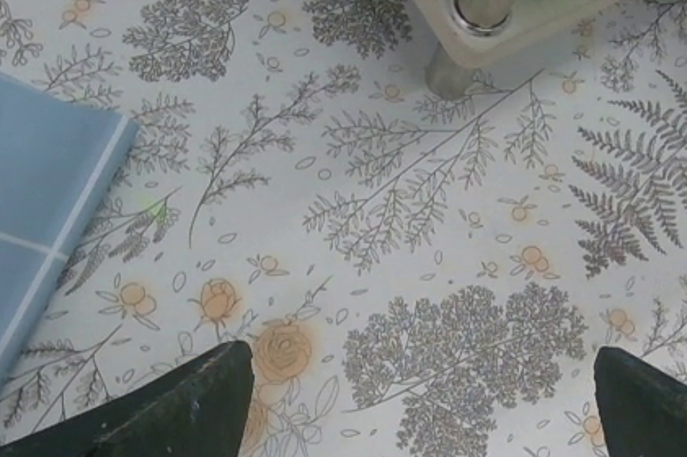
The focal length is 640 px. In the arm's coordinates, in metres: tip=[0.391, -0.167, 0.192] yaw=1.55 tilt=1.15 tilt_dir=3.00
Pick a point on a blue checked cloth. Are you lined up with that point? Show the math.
Blue checked cloth: pixel (18, 164)
Spot straight below the gripper: (338, 407)
Error right in the image ≈ -0.152 m
Error up in the image ≈ 0.106 m
Image right, in the arm's axes = (cos(yaw), sin(yaw)) = (cos(1.55), sin(1.55)) = (0.021, 1.000)
Image up, in the arm's axes = (-sin(yaw), cos(yaw)) = (-1.000, 0.021)
Move = error right · image right + error up · image up = -0.152 · (0.021, 1.000) + 0.106 · (-1.000, 0.021) = (-0.109, -0.150) m
Target = tip + move = (0.391, -0.167) + (-0.109, -0.150) = (0.282, -0.317) m
Distance to move = √((-0.109)² + (-0.150)²) = 0.185 m
Lined up (within 0.02 m)? 0.185 ≥ 0.02, so no
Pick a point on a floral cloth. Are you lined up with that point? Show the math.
Floral cloth: pixel (648, 186)
Spot straight below the gripper: (338, 407)
Error right in the image ≈ 0.176 m
Error up in the image ≈ 0.131 m
Image right, in the arm's axes = (cos(yaw), sin(yaw)) = (cos(1.55), sin(1.55)) = (0.021, 1.000)
Image up, in the arm's axes = (-sin(yaw), cos(yaw)) = (-1.000, 0.021)
Move = error right · image right + error up · image up = 0.176 · (0.021, 1.000) + 0.131 · (-1.000, 0.021) = (-0.127, 0.179) m
Target = tip + move = (0.391, -0.167) + (-0.127, 0.179) = (0.264, 0.012) m
Distance to move = √((-0.127)² + 0.179²) = 0.219 m
Lined up (within 0.02 m)? 0.219 ≥ 0.02, so no
